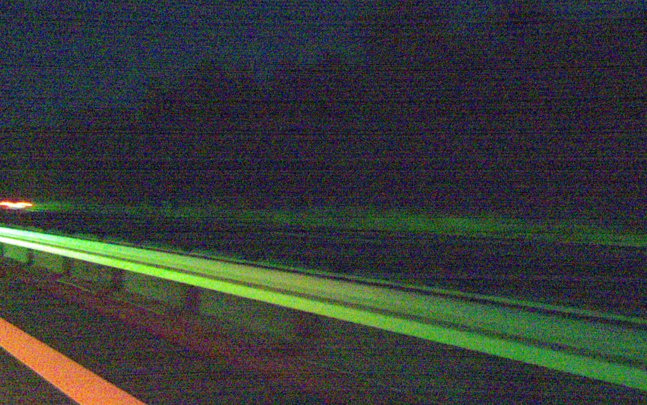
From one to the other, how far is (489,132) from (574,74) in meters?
5.17

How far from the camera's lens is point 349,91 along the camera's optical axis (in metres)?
36.7

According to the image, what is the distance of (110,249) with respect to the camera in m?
13.7

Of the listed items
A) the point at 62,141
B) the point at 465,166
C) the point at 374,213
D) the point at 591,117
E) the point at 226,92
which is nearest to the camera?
the point at 591,117

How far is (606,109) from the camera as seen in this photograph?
75.9ft

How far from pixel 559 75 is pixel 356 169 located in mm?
13745

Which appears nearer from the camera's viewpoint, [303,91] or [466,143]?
[466,143]

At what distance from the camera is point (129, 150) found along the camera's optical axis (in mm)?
58235

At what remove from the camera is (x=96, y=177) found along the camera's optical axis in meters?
63.9

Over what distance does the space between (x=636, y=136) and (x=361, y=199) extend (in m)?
17.1

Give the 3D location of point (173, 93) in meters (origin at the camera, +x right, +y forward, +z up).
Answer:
(-17.59, 56.92, 12.47)

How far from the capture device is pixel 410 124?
31877 mm

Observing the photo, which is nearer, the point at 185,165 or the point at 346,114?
the point at 346,114

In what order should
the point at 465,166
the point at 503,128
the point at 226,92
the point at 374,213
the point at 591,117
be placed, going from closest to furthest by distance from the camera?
the point at 591,117
the point at 503,128
the point at 465,166
the point at 374,213
the point at 226,92

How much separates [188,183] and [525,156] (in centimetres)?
3362

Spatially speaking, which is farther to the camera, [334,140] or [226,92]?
[226,92]

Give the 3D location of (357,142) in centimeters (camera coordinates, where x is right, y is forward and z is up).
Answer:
(242, 3376, 409)

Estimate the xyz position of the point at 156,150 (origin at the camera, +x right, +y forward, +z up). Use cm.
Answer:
(-1809, 5293, 547)

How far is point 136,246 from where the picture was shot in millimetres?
14722

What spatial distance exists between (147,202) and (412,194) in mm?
34277

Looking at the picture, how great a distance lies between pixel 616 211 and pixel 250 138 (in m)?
29.8

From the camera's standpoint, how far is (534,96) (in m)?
25.4

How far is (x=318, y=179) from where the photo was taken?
119 ft
